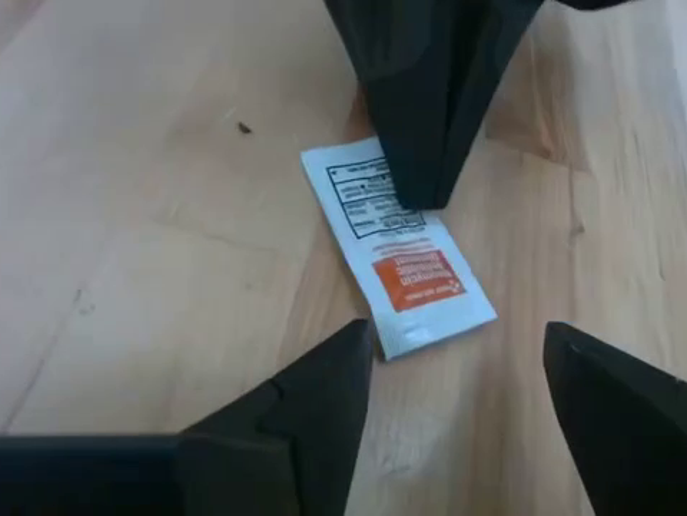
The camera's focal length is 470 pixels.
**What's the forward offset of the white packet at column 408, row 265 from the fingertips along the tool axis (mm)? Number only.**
19

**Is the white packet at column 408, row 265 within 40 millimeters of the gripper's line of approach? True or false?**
True

